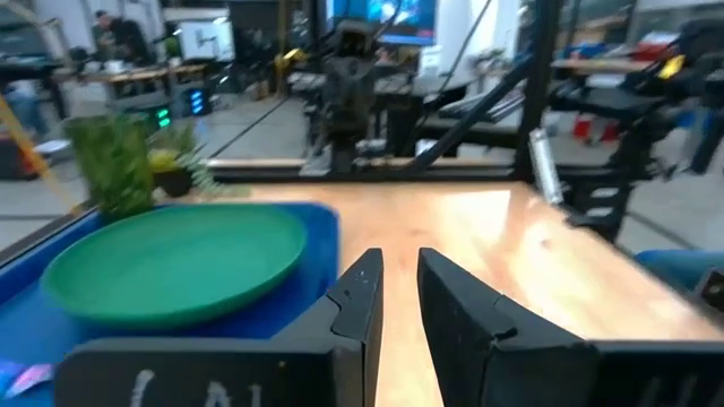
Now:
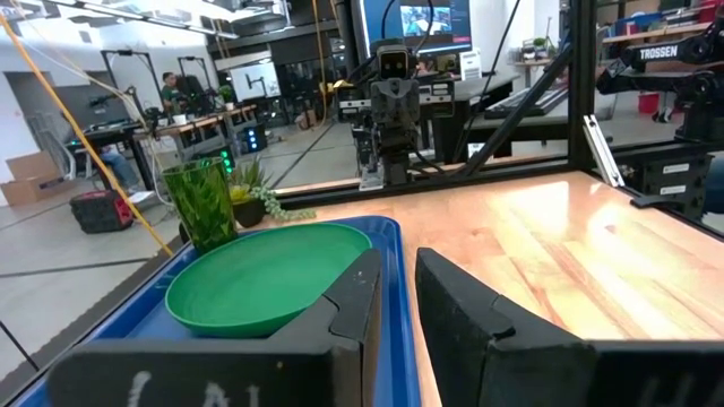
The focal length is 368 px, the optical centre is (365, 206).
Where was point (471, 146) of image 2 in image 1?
[421, 142]
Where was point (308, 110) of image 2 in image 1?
[261, 80]
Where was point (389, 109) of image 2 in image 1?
[343, 90]
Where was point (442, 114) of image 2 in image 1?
[398, 106]
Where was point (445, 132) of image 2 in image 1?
[398, 125]
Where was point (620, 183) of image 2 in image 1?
[559, 200]
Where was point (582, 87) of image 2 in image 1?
[534, 102]
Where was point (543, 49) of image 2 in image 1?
[499, 60]
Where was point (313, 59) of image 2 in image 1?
[274, 28]
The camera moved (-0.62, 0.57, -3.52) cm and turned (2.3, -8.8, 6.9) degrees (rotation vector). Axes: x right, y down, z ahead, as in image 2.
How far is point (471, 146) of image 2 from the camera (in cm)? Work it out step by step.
Same point in image 1: (421, 142)
Lens distortion: small
With the camera's turn undone = (421, 142) rotated by (-2.3, 8.8, -6.9) degrees = (472, 145)
Parallax in x = 472 - 471 = 1 px, too small to triangulate
Estimated depth: about 103.5 cm
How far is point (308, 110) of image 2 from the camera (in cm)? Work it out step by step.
Same point in image 1: (261, 80)
Lens distortion: small
With the camera's turn undone = (261, 80) rotated by (-2.3, 8.8, -6.9) degrees = (308, 110)
Parallax in x = 308 - 308 = 0 px, too small to triangulate
Estimated depth: about 541.2 cm
